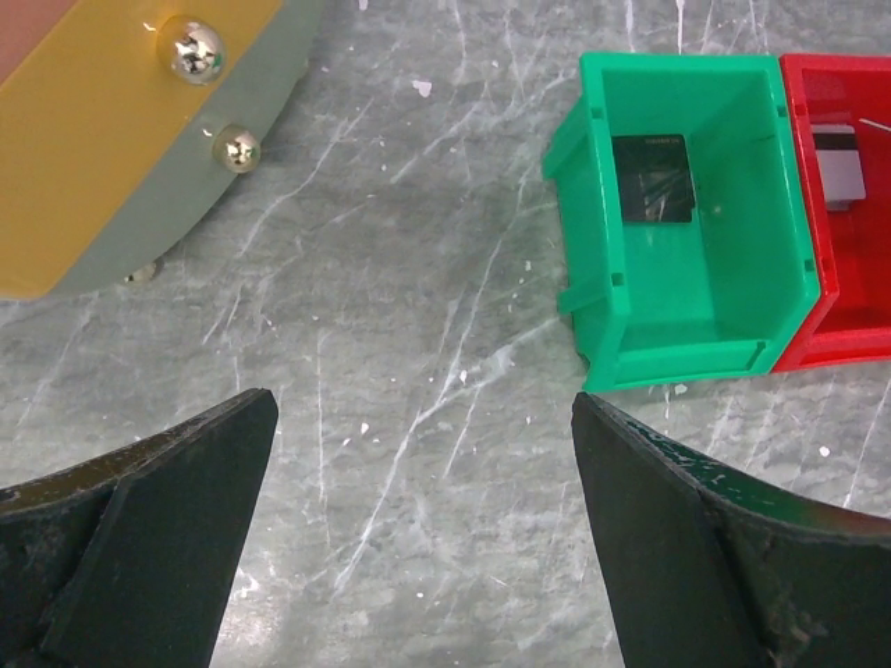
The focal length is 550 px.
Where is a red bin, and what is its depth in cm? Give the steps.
Position in the image: (840, 96)
Edges: (832, 56), (832, 363)
Size in the image = 363 - 56 = 307 px
True size: about 18.0 cm
Distance = focal length * true size / size in the image = 550 * 18.0 / 307 = 32.2 cm
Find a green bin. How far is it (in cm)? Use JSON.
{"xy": [703, 295], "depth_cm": 36.5}
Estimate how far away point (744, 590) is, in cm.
6.8
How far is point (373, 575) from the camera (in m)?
0.314
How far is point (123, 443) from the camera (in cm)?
30.3
